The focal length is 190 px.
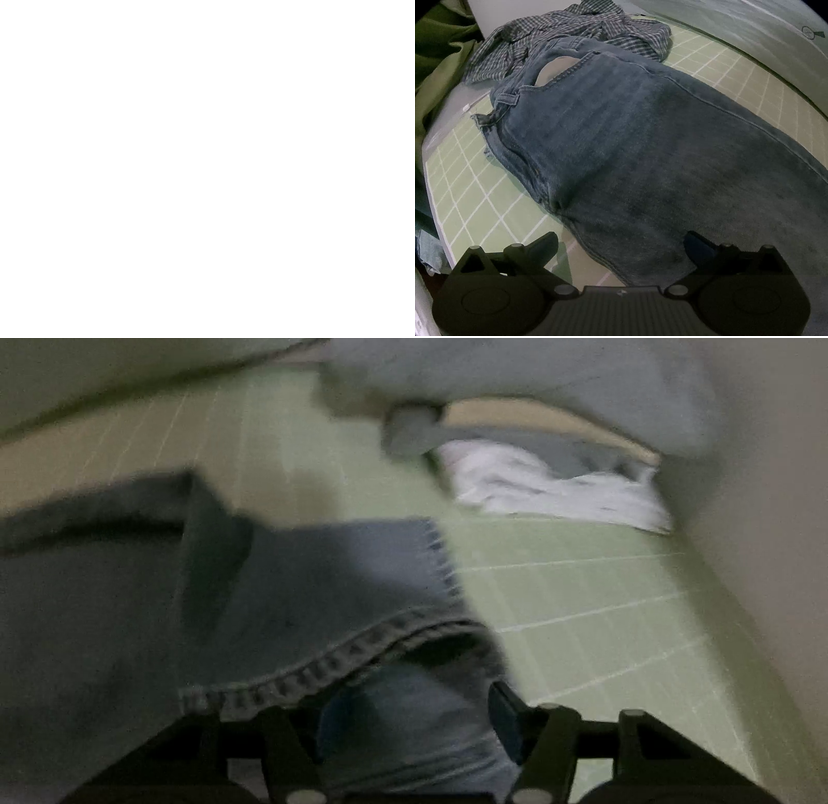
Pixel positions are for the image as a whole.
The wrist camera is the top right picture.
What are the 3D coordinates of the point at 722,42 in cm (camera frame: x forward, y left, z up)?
(31.1, -23.9, 34.1)

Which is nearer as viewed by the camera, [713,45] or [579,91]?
[579,91]

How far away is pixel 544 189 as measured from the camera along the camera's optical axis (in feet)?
0.440

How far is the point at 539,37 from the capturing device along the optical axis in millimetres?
251

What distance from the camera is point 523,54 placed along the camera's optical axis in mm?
275

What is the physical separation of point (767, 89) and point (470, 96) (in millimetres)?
571

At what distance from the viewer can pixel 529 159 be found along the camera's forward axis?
0.139m

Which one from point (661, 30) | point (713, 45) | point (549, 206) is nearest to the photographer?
point (549, 206)

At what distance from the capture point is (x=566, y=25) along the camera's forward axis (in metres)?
0.271

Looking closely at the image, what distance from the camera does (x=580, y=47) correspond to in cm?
18.5

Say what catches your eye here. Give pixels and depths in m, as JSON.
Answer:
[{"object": "green grid mat", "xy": [474, 186], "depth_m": 0.181}, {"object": "blue checked shirt", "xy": [559, 31], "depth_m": 0.254}]

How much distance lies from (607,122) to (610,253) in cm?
10.5

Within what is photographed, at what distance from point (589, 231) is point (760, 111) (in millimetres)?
280

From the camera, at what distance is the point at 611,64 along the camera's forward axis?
0.172m

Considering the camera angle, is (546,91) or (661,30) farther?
(661,30)

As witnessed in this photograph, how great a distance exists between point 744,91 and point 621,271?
306 mm

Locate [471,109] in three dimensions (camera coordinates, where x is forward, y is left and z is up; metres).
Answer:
(0.250, 0.278, 0.143)

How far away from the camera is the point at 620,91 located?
0.164 metres
